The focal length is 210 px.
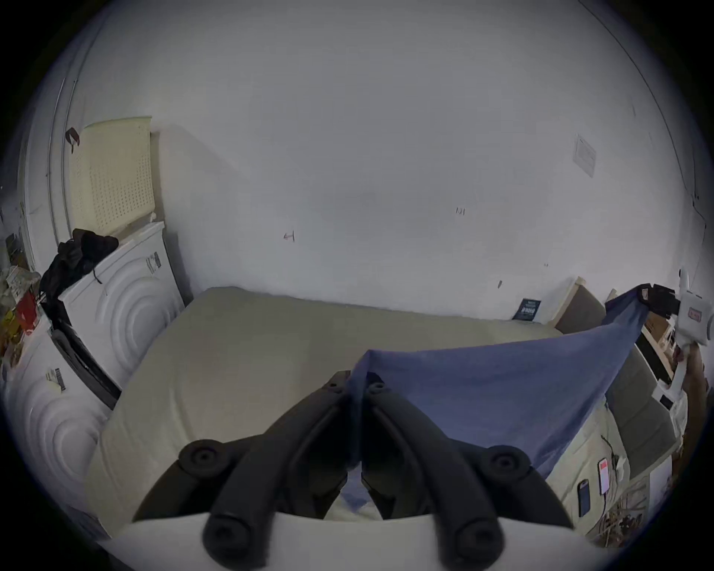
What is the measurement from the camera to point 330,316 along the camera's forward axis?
0.829m

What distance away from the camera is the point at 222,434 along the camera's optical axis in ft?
1.215

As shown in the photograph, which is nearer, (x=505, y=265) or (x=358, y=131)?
(x=358, y=131)

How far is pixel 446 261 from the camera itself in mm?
824

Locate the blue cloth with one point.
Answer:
(482,390)

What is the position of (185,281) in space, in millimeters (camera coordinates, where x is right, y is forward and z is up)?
(-950, 917, 25)

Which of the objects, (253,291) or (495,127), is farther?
(253,291)

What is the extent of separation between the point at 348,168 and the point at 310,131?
18.9 centimetres

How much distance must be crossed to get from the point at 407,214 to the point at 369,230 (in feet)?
0.499

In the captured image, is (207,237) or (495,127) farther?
(207,237)

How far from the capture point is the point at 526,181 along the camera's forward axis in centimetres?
61.1

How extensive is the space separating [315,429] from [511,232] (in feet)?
3.273

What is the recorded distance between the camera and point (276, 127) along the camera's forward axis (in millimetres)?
563

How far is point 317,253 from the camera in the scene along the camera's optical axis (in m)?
0.824

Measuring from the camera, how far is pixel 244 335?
2.180 feet

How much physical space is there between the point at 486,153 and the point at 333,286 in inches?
32.42

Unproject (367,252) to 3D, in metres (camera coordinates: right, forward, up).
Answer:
(0.040, 0.816, 0.134)

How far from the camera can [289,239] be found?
0.793m
